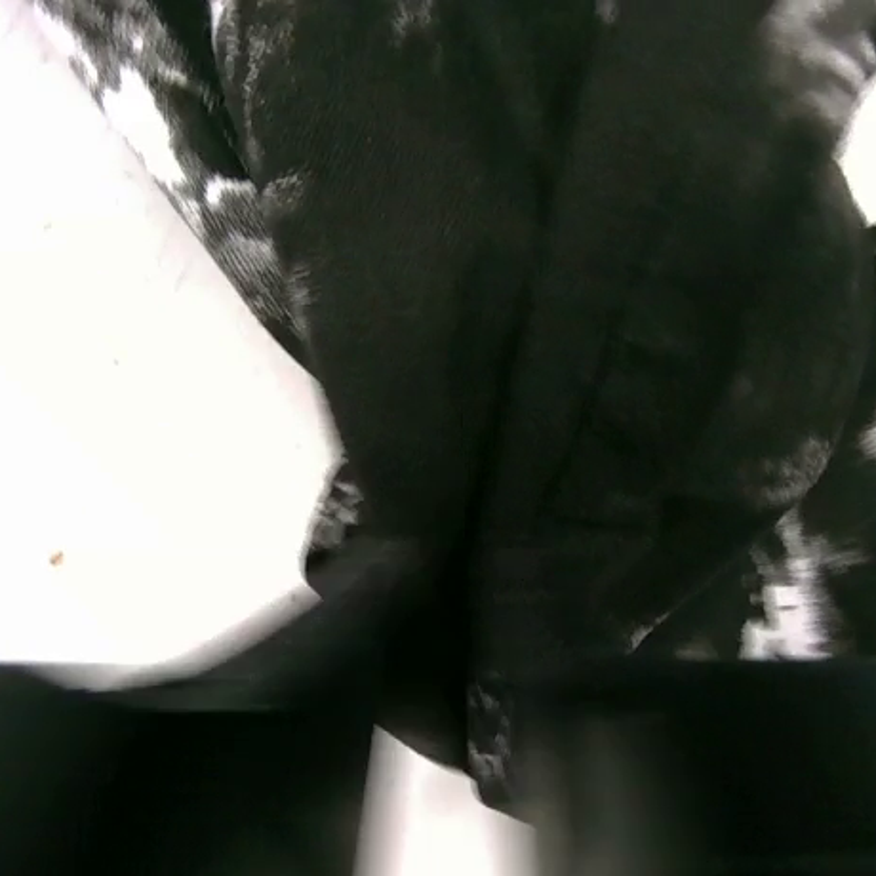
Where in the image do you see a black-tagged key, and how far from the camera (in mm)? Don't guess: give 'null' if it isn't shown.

null

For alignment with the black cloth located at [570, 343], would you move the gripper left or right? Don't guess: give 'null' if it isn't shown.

Right.

